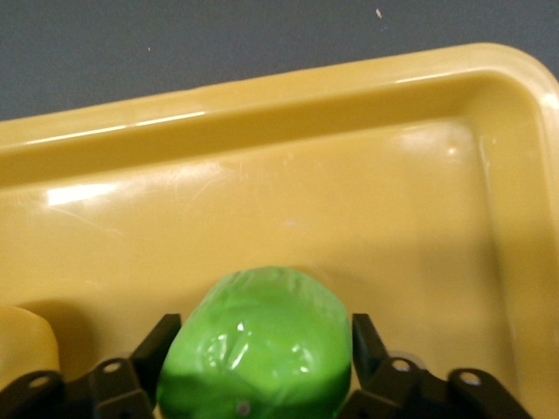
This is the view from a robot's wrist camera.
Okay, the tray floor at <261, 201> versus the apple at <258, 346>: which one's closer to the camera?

the apple

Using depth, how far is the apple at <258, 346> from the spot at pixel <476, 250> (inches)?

4.9 inches

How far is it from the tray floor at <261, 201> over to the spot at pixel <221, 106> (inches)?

2.0 inches

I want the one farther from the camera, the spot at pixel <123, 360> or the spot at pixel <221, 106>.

the spot at pixel <221, 106>

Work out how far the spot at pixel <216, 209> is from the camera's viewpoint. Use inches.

6.9 inches

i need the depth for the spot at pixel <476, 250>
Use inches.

6.7 inches

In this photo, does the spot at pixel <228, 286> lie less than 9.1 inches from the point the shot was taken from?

yes

